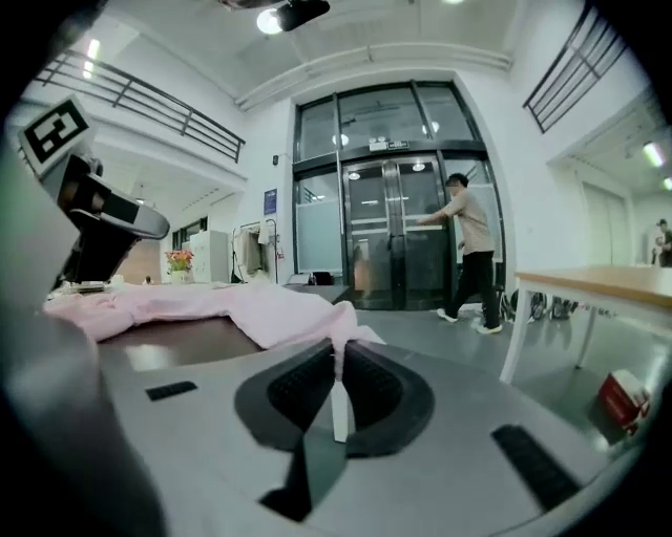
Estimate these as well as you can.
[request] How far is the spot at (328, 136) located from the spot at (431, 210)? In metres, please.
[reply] Roughly 2.36 m in a straight line.
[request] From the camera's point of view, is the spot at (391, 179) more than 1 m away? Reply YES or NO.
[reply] YES.
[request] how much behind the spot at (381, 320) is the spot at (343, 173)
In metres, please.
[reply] by 0.45 m
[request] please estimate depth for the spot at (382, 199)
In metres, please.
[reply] I'd estimate 2.32 m.
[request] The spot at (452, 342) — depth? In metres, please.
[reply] Roughly 1.27 m.
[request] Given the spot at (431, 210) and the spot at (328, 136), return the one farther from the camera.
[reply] The spot at (328, 136), it's more distant.
